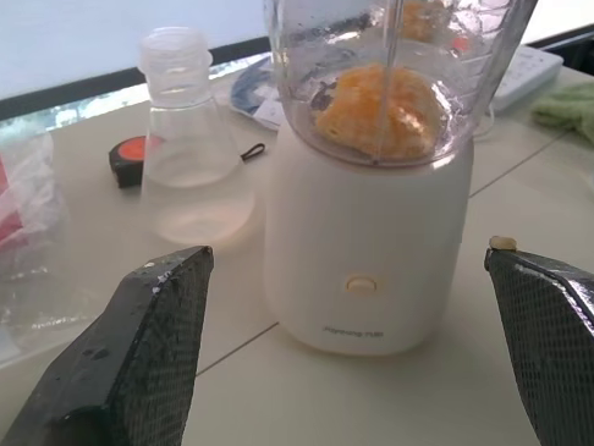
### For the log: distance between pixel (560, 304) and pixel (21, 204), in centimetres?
Roughly 40.5 cm

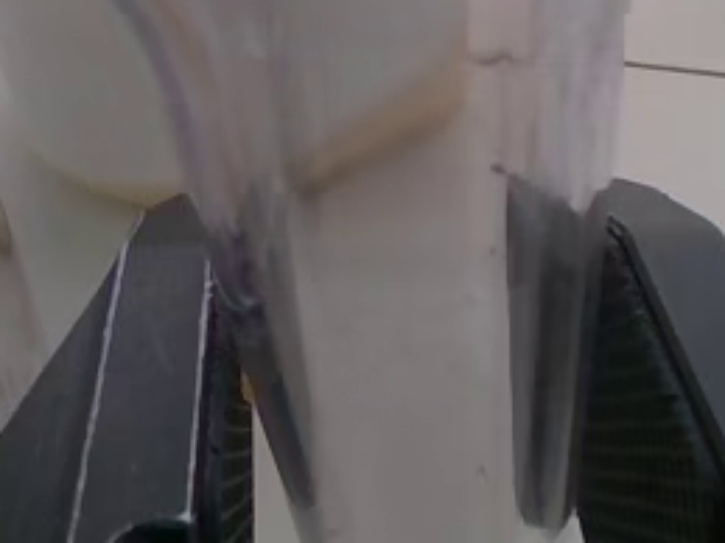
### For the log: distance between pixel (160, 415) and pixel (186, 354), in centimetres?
Roughly 0.5 cm

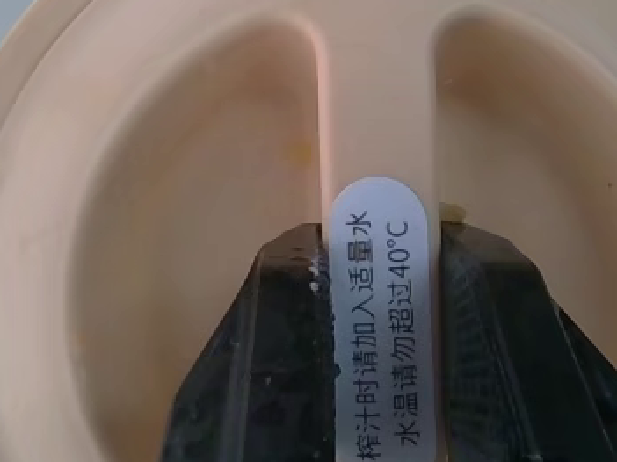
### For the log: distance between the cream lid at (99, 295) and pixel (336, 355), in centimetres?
Roughly 3.7 cm

